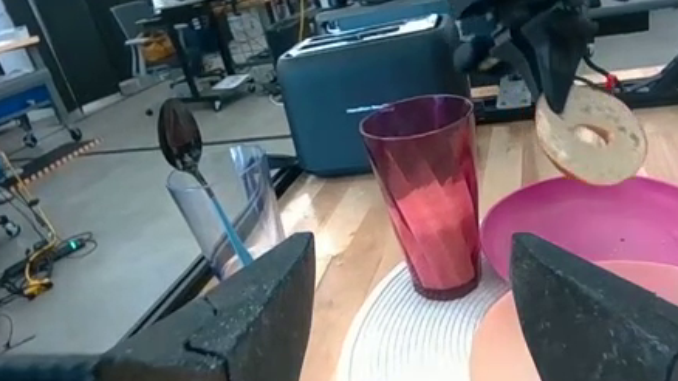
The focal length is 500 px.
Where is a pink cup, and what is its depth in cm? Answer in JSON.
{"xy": [428, 192], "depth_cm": 37.9}
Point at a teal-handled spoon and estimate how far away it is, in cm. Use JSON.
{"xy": [195, 177], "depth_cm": 41.6}
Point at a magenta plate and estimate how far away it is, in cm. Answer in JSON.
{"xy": [650, 223], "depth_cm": 44.5}
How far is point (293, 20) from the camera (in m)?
4.595
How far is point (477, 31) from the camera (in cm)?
46.1
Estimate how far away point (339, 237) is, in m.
0.559
